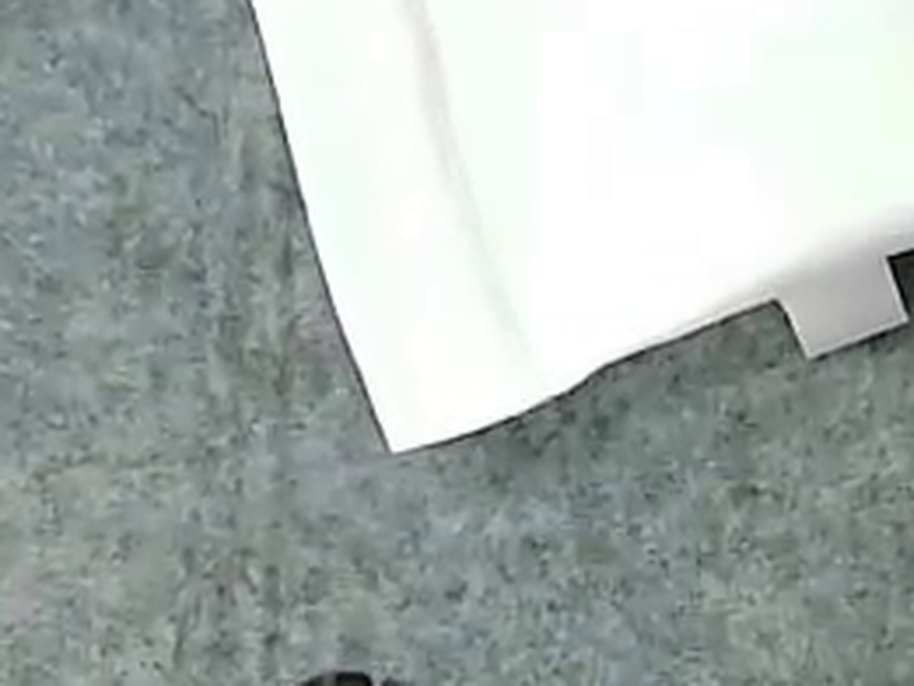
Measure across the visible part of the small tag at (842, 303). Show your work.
Real size ~ 1.4 cm
Endpoints: (791, 324), (895, 283)
Apparent size = sqrt((895 - 791)**2 + (324 - 283)**2) = 112 px
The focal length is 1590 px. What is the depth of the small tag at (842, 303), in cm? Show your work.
Depth = focal length * real size / apparent size = 1590 * 1.4 / 112 = 19.9 cm
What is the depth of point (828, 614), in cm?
21.5
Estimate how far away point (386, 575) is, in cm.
22.2
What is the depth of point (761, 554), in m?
0.21
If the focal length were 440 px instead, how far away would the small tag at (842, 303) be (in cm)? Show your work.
Depth = focal length * real size / apparent size = 440 * 1.4 / 112 = 5.5 cm
